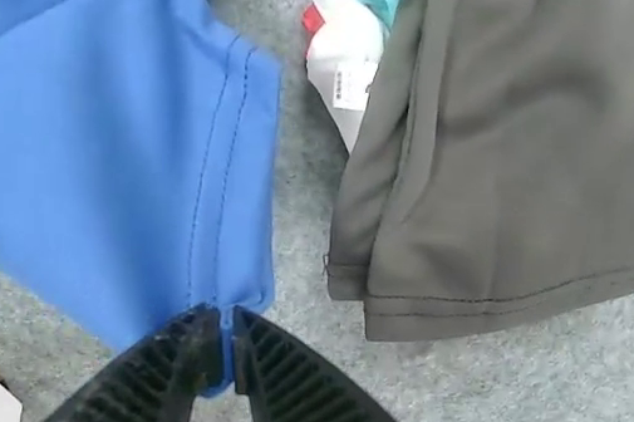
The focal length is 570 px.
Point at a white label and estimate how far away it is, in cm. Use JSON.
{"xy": [353, 74], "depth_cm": 18.1}
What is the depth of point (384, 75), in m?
0.17
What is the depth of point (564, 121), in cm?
16.7
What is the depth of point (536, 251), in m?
0.18
